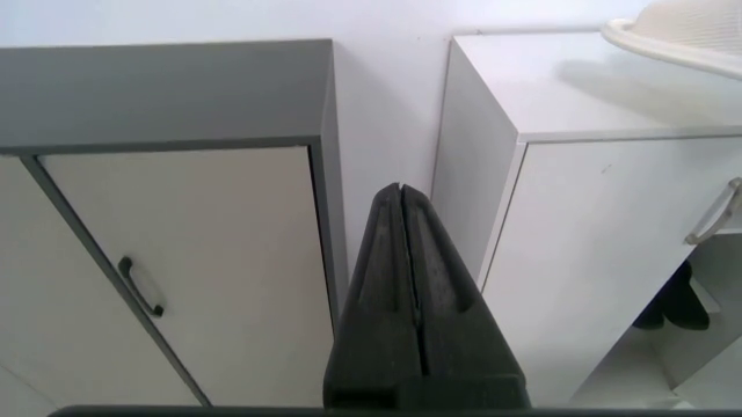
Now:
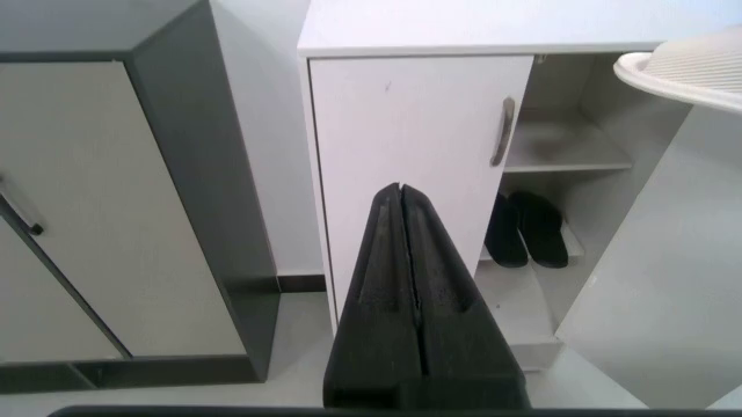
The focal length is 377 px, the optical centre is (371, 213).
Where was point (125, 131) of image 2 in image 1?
[287, 216]
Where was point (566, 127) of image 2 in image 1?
hidden
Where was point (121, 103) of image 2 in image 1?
[291, 188]
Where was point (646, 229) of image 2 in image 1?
out of view
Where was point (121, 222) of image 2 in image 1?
[252, 303]
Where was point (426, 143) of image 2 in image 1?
[623, 223]
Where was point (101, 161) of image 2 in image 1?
[249, 245]
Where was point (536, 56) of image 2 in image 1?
out of view
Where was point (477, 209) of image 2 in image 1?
[649, 283]
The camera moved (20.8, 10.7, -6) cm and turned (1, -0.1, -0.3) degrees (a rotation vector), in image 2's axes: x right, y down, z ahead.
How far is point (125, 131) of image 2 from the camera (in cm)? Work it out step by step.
In image 1: (287, 216)
Lens distortion: small
Corrected for the turn = (287, 216) rotated by (-1, 0.1, 0.3) degrees = (288, 222)
Shift in x = 288 - 125 = 163 px
Pixels from centre = 288 - 371 = -83 px
Depth = (focal length × move right - pixels from centre × move ahead) / shift = (377 × 20.8 - (-83) × (-6)) / 163 = (7841.6 - 498) / 163 = 7343.6 / 163 = 45.1 cm
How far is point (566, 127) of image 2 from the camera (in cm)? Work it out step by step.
In image 1: hidden, so can't triangulate
Depth ≈ 64.7 cm
